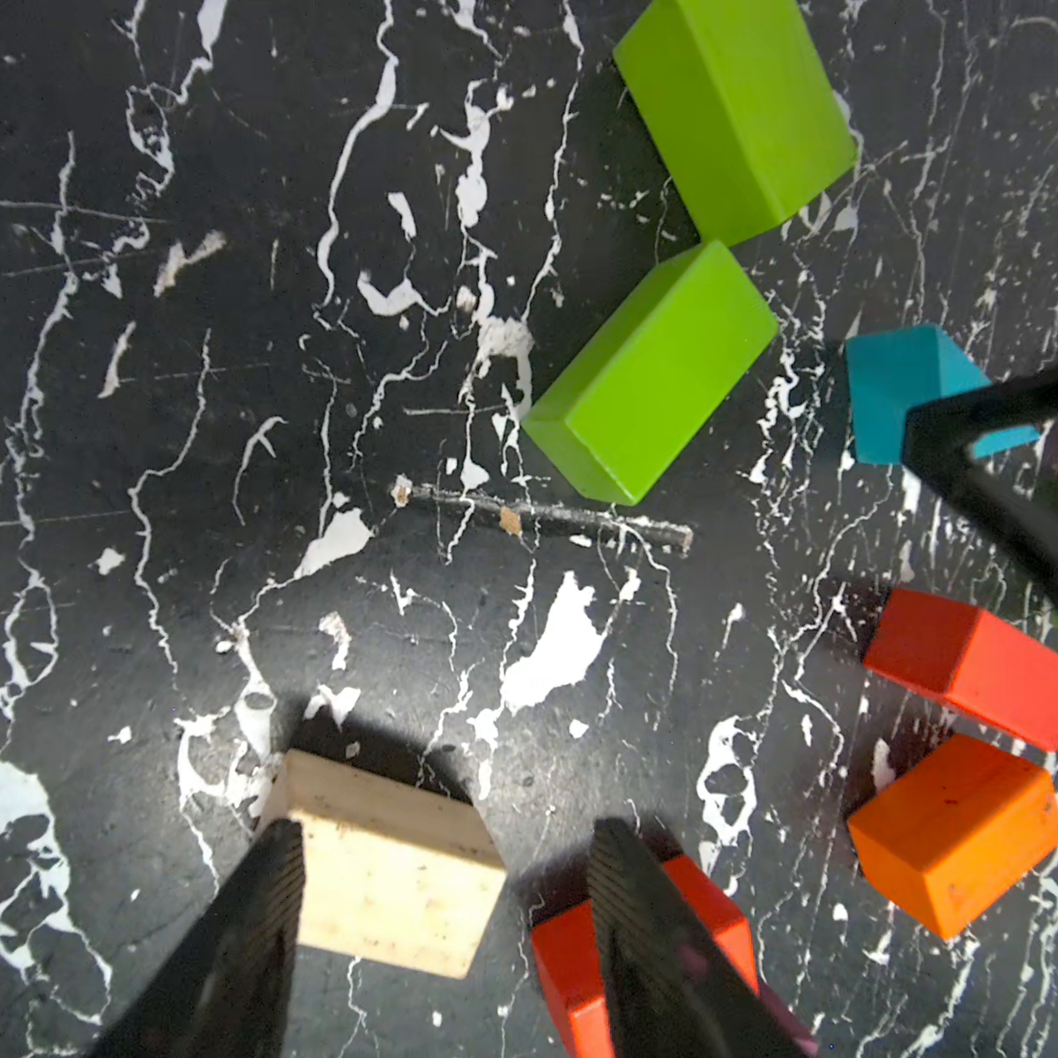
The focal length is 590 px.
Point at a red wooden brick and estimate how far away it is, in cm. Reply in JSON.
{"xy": [948, 651], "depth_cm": 18.6}
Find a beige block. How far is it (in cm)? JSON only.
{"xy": [401, 857], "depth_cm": 14.2}
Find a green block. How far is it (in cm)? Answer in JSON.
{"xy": [637, 394], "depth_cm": 14.3}
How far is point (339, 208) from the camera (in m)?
0.150
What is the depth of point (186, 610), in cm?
15.1
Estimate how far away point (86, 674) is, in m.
0.146
